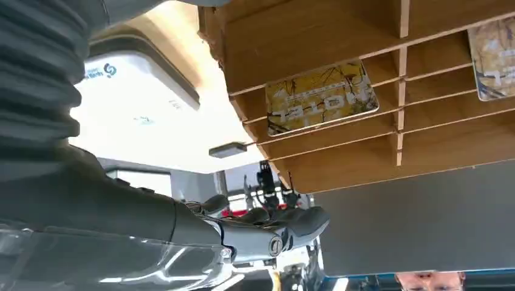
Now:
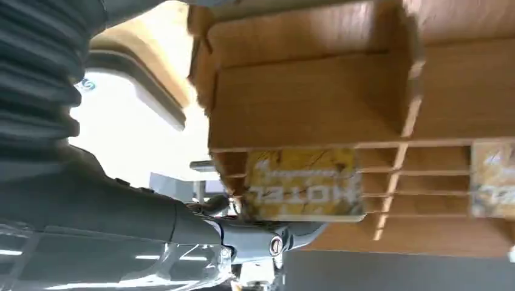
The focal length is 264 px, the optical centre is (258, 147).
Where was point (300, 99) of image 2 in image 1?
[302, 31]
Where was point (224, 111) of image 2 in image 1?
[236, 59]
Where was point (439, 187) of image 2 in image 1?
[446, 90]
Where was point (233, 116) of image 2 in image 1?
[245, 61]
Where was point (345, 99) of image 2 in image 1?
[342, 20]
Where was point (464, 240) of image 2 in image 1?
[484, 148]
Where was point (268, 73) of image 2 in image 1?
[269, 16]
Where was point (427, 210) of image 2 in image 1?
[441, 119]
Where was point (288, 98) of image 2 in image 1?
[291, 33]
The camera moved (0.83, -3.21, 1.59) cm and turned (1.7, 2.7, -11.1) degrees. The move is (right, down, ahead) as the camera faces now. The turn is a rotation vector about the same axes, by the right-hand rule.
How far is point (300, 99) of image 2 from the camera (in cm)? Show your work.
Match in image 1: (302, 31)
Lens distortion: small
With the camera's turn undone = (302, 31) rotated by (-1.7, -2.7, 11.1) degrees = (309, 50)
Shift in y = 50 - 99 = -49 px
Pixels from centre = 50 - 147 = -97 px
Depth = (focal length · move down - pixels from centre · move ahead) / shift = (264 · (-3.21) - (-97) · 1.59) / (-49) = (-847.44 - (-154.23)) / (-49) = -693.21 / (-49) = 14.1 cm
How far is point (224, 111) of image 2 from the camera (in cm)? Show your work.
Match in image 1: (236, 59)
Lens distortion: small
With the camera's turn undone = (236, 59) rotated by (-1.7, -2.7, 11.1) degrees = (240, 64)
Shift in y = 64 - 111 = -47 px
Pixels from centre = 64 - 147 = -83 px
Depth = (focal length · move down - pixels from centre · move ahead) / shift = (264 · (-3.21) - (-83) · 1.59) / (-47) = (-847.44 - (-131.97)) / (-47) = -715.47 / (-47) = 15.2 cm
